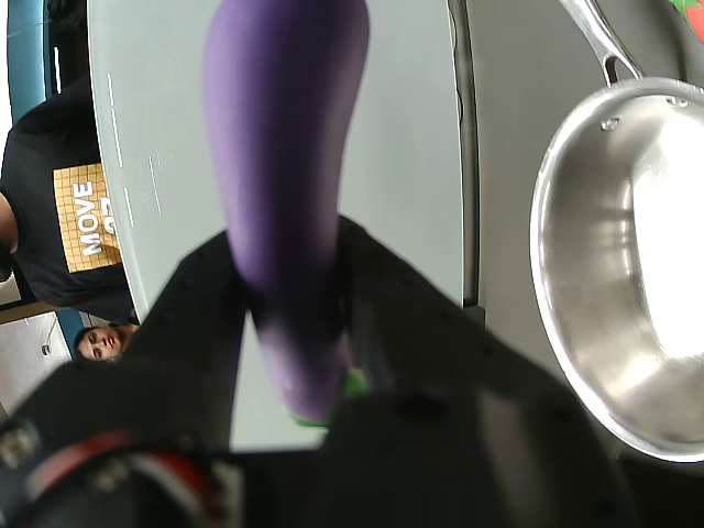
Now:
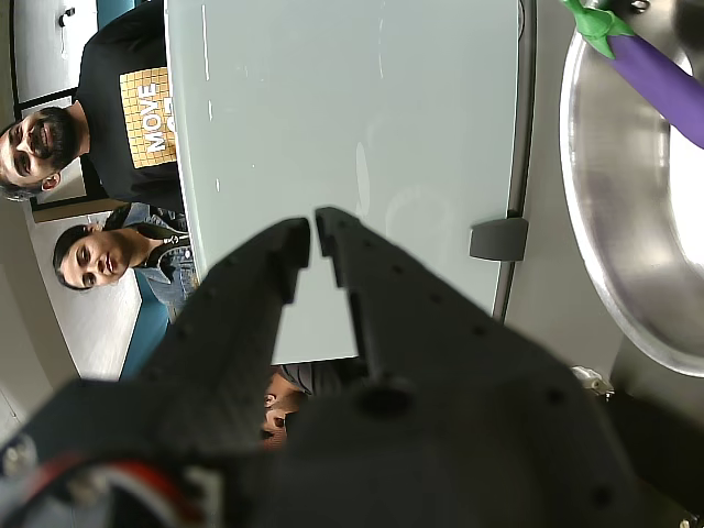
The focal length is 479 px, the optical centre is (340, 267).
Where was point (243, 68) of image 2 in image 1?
[184, 201]
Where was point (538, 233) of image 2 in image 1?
[497, 316]
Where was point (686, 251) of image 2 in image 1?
[655, 333]
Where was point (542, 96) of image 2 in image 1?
[489, 182]
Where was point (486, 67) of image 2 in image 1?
[429, 161]
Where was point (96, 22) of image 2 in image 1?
[9, 112]
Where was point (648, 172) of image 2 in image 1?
[614, 267]
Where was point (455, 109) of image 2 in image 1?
[403, 210]
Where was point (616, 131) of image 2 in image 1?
[583, 238]
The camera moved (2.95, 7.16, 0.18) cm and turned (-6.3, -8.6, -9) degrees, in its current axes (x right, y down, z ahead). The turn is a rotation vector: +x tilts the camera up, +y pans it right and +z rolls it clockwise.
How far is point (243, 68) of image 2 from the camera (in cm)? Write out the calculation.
In image 1: (184, 201)
Lens distortion: too large to triangulate
Depth by eye ≈ 43.6 cm
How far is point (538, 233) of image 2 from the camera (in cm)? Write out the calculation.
In image 1: (497, 316)
Lens distortion: too large to triangulate
Depth by eye ≈ 49.0 cm
